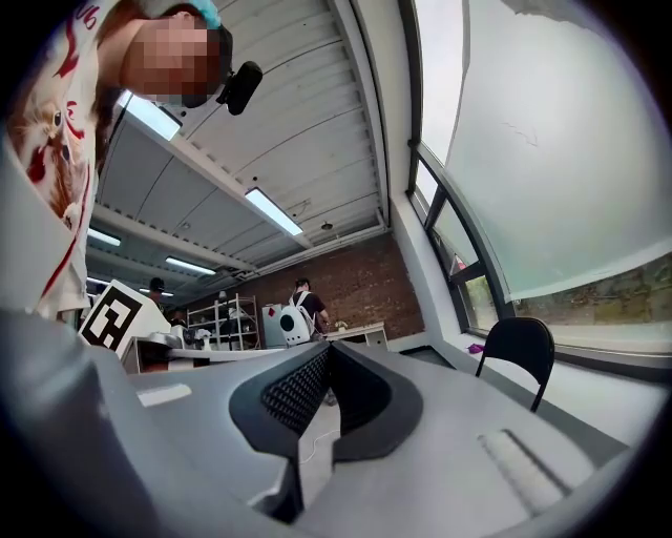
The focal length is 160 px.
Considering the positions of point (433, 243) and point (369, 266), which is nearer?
point (433, 243)

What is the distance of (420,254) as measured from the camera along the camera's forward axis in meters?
1.96

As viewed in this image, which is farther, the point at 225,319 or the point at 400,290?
the point at 225,319

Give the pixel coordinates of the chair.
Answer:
(523, 344)

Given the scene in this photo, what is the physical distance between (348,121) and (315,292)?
306.7 centimetres

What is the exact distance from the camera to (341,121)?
1.34 m

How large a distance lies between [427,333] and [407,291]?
85.8 cm

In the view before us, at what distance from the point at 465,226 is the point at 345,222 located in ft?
7.88

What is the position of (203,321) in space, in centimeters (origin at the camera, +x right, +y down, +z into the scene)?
(-404.5, 172.7, 393.9)

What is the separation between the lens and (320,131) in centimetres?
141.8

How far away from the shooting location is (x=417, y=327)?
265.7 centimetres

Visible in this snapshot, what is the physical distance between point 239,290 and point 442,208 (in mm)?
4971

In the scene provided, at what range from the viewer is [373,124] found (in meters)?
1.27

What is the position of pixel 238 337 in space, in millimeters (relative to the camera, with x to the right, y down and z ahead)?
(-2275, 1736, 3269)

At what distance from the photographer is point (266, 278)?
156.71 inches

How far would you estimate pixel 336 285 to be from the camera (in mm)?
3361

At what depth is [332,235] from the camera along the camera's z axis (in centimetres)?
365.5

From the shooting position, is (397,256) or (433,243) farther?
(397,256)
